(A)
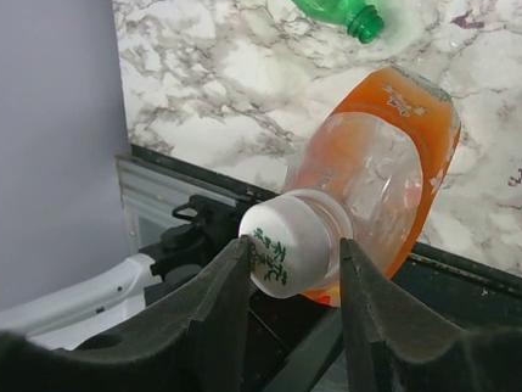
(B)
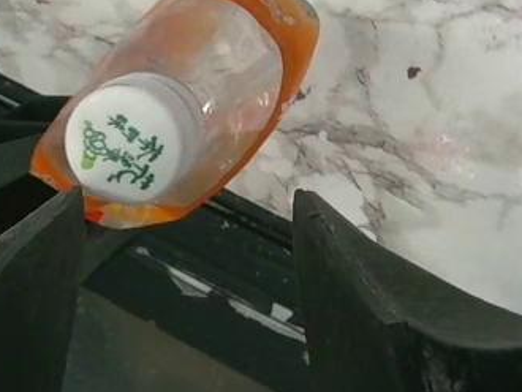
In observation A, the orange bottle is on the right.
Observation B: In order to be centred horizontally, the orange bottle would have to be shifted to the right.
